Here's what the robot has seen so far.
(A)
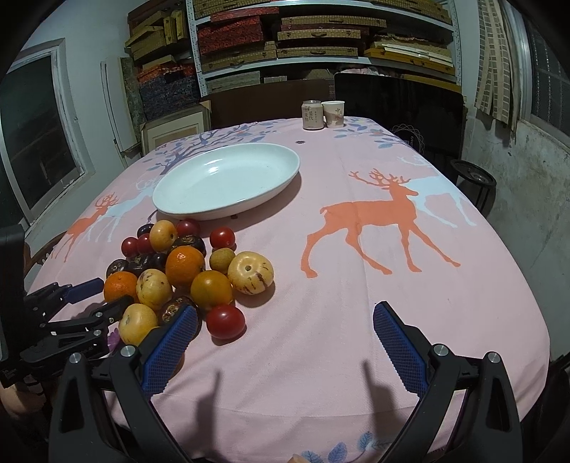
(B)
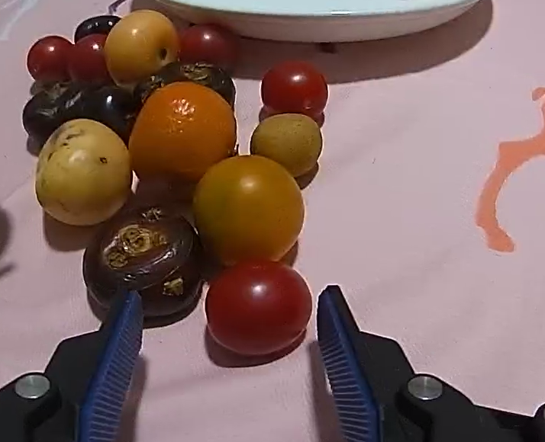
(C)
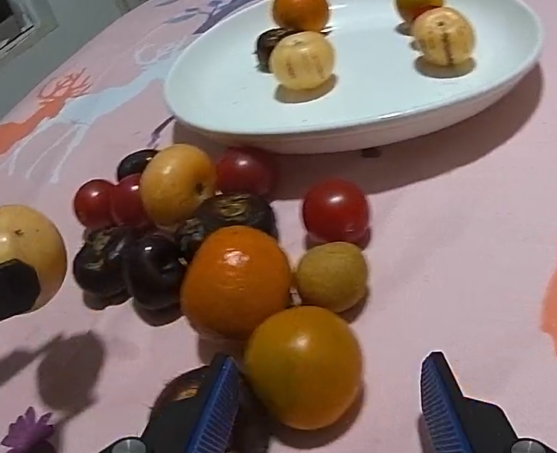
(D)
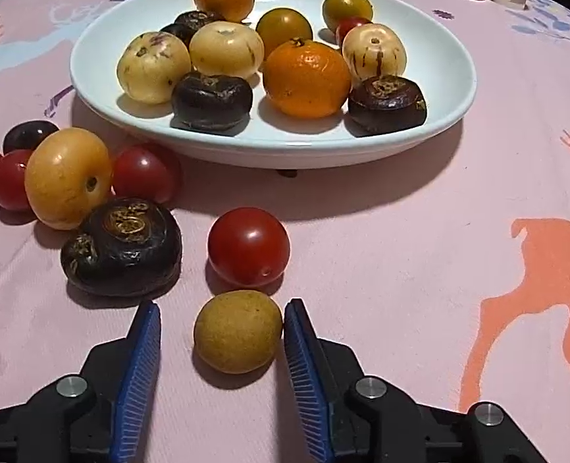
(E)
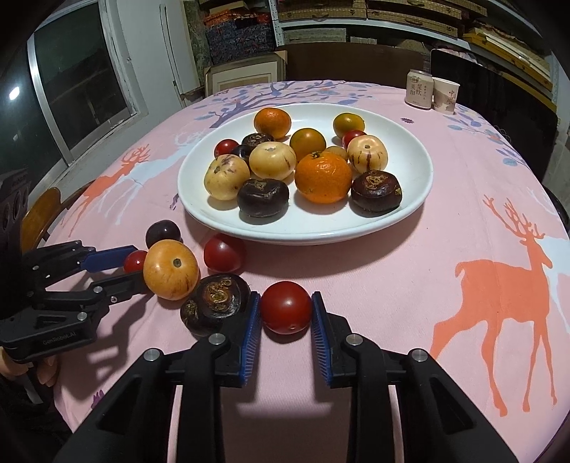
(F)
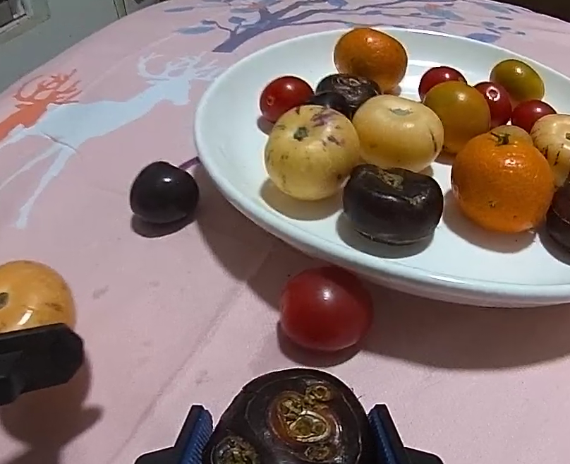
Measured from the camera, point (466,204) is 17.3 centimeters away.
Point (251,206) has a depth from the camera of 15.3 centimeters.
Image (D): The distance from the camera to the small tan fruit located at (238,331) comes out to 11.8 centimeters.
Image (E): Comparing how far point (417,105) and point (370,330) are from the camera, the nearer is point (370,330).
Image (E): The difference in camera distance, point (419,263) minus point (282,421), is 5.1 centimeters.
